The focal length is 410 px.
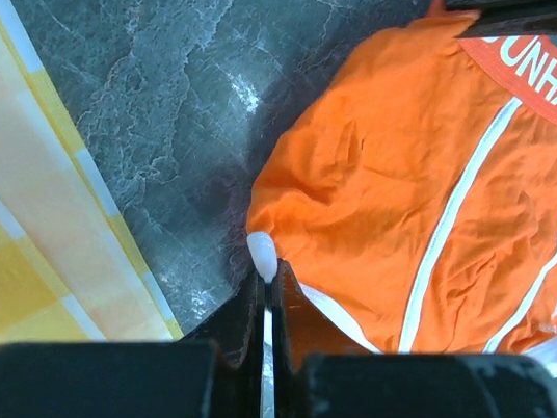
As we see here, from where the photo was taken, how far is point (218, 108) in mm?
154

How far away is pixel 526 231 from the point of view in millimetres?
229

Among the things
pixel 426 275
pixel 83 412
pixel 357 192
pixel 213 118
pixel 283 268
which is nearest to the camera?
pixel 83 412

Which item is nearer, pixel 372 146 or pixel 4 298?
pixel 4 298

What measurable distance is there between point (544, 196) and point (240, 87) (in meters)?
0.188

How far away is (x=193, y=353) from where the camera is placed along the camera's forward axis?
0.034 metres

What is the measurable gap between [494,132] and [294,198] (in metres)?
0.119

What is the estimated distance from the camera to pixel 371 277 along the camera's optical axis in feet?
0.639

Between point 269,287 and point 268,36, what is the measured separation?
94 millimetres

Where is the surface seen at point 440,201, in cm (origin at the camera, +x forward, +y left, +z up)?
(20.4, -8.1, 0.4)

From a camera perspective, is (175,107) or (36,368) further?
(175,107)

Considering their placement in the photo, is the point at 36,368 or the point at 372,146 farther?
the point at 372,146

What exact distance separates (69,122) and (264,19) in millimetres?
78

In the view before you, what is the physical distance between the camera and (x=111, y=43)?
0.132 meters

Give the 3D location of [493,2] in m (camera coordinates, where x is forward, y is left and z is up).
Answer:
(0.136, -0.072, 0.069)

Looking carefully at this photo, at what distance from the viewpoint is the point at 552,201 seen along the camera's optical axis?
238 mm

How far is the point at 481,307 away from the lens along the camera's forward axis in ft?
0.782

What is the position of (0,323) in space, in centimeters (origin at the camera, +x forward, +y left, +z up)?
(14.0, 9.8, -4.0)

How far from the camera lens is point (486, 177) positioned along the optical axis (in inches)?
8.34

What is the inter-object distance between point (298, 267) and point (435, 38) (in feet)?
0.338

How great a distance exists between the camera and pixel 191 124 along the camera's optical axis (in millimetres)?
151

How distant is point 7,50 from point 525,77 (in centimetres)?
21.7

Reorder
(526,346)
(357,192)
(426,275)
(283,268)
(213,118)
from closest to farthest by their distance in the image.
(283,268), (213,118), (357,192), (426,275), (526,346)
